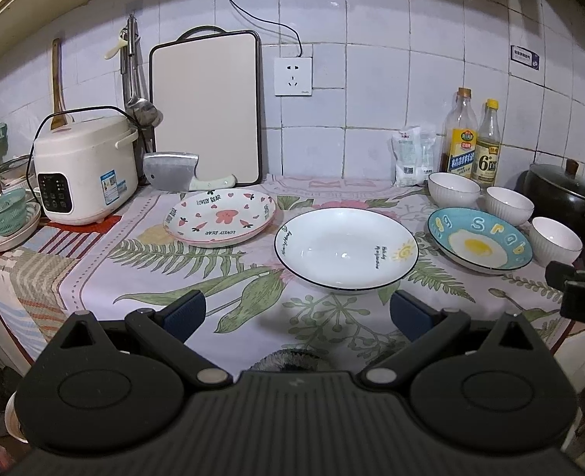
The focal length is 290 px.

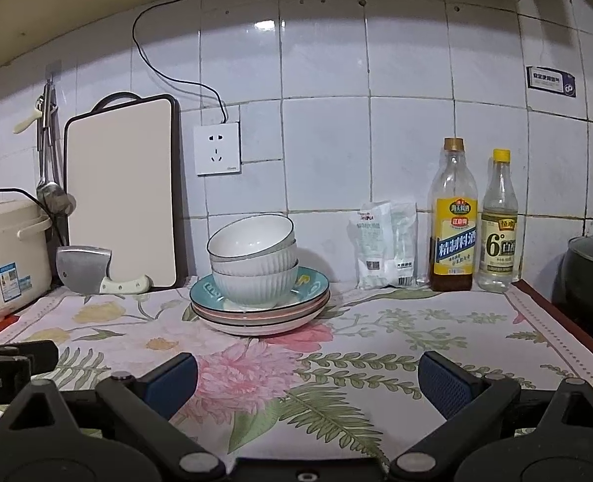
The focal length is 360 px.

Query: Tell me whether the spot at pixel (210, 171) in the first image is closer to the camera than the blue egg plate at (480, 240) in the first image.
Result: no
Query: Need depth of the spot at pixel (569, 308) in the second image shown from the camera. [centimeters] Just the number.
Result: 47.3
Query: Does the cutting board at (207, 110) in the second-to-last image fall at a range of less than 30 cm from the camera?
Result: no
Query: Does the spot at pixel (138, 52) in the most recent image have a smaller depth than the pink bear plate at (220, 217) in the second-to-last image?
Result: no
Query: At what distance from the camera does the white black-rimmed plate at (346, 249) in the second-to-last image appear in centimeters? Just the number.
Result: 42.4
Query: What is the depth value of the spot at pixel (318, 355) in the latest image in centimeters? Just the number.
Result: 41.6
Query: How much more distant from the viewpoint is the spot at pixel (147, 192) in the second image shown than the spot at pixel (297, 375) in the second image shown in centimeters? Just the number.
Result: 26.9
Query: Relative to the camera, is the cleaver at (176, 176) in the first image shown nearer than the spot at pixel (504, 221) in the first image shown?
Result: no
